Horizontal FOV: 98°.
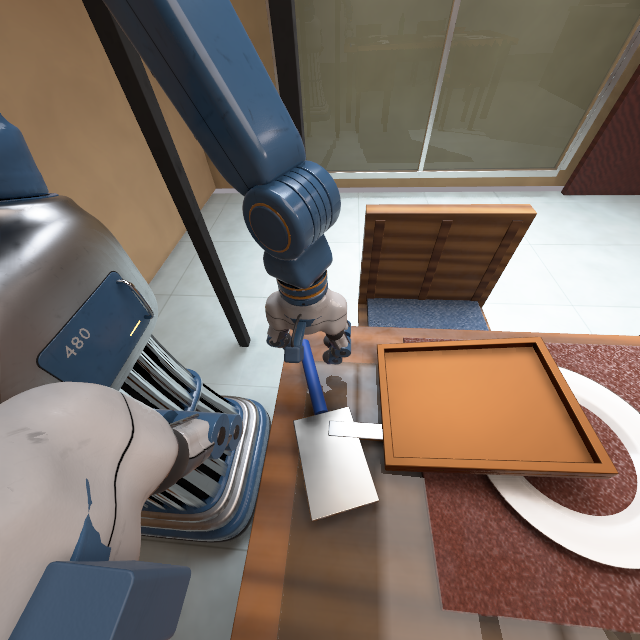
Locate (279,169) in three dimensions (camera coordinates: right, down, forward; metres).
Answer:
(-0.033, -0.122, 0.226)

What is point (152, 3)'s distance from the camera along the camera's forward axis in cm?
17.2

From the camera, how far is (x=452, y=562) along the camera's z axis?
1.038 ft

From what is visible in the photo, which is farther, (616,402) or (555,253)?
(555,253)

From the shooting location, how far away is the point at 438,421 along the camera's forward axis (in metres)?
0.401

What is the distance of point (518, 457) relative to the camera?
35.4 cm

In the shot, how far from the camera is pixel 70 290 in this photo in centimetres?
39.2

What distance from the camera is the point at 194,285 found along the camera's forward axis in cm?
183.9

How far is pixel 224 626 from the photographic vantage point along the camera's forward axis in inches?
32.76

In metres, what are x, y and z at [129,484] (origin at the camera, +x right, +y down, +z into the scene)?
(-0.060, 0.052, 0.087)

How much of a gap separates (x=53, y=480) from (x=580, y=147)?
3.416m

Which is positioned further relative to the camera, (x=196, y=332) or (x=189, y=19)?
(x=196, y=332)

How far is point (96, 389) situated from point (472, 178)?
122.10 inches

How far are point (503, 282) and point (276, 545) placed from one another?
1.902 m

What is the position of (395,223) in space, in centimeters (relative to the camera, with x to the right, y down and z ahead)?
(21.0, -26.9, 77.6)

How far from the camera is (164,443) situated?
101 millimetres

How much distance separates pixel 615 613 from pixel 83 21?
2.515m

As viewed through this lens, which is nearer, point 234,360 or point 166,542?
point 166,542

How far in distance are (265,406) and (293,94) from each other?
1.137m

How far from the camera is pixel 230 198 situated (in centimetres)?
262.2

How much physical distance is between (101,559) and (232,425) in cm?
9.8

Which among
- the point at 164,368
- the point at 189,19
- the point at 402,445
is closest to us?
the point at 189,19

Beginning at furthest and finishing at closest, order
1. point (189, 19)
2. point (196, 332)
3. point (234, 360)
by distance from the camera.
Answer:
point (196, 332) > point (234, 360) > point (189, 19)
